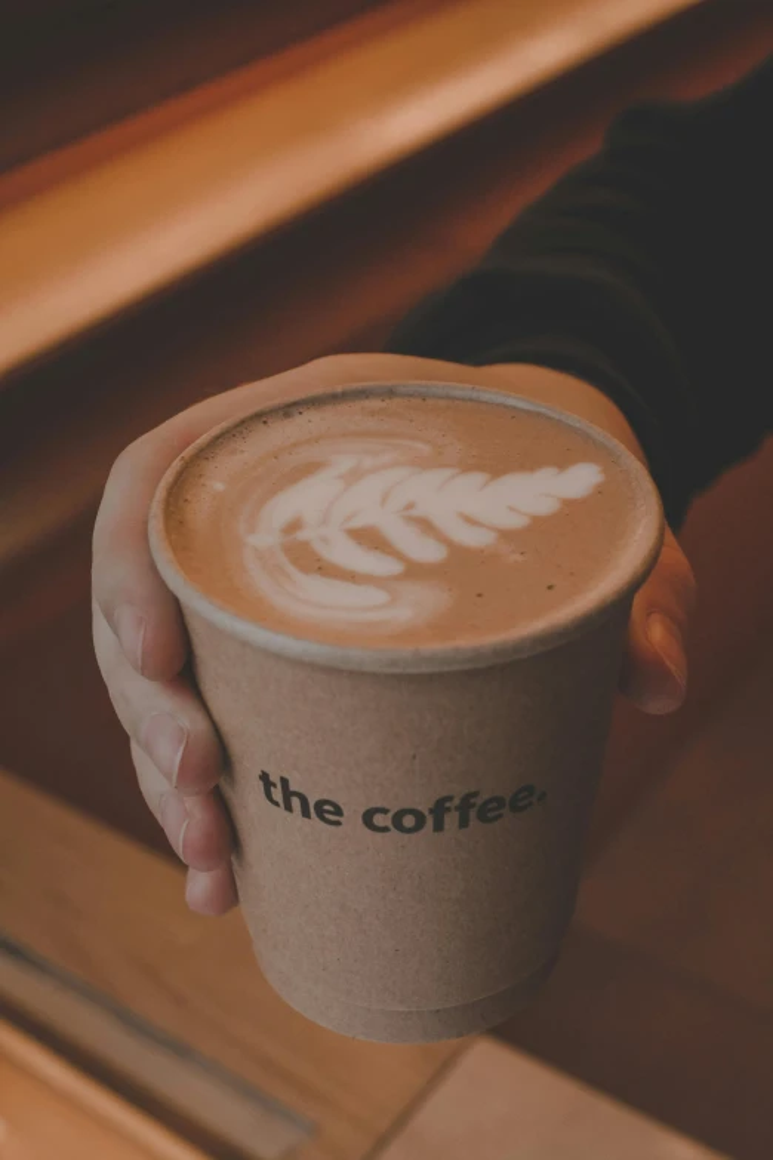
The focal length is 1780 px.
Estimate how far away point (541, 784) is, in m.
0.308
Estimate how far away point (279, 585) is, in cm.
30.3
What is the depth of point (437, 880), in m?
0.313
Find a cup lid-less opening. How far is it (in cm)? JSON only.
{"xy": [437, 654], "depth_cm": 27.8}
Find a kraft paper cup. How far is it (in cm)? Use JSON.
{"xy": [412, 788], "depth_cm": 29.7}
